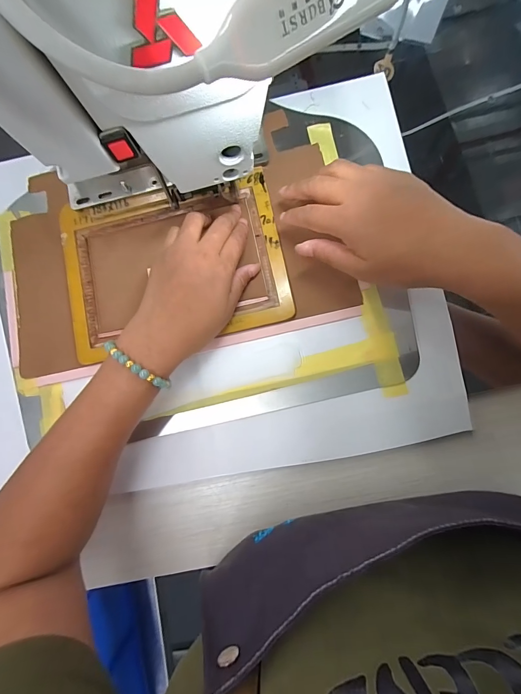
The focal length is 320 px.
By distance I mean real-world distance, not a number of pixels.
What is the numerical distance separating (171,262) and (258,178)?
14.7 centimetres

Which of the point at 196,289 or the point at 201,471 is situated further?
the point at 201,471

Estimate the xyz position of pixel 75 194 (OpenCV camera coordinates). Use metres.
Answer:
(-0.203, -0.167, 0.354)

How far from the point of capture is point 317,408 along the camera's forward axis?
1.051 ft

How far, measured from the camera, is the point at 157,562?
1.051 feet

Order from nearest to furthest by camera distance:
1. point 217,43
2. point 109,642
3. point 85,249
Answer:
point 217,43, point 85,249, point 109,642

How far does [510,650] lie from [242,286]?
0.966 ft

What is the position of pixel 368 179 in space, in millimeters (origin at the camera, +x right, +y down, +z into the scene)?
(83, -129, 249)

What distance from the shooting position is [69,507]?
24.5 centimetres

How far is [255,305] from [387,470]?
20.8 cm

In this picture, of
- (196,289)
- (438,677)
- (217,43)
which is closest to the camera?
(217,43)

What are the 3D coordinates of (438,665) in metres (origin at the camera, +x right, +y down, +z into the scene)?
(0.086, 0.155, 0.158)

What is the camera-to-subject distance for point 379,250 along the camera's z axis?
245 mm

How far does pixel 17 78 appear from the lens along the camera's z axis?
0.16m

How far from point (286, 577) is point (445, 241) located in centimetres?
24.4

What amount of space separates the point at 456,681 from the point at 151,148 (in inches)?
13.43

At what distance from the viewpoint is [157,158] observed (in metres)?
0.23

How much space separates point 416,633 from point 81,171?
34.4cm

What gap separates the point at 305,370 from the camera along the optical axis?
1.049ft

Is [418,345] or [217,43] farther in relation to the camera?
[418,345]

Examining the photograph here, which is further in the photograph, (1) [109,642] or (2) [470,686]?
(1) [109,642]

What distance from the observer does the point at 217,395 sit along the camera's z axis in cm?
32.9

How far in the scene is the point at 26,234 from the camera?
368 mm
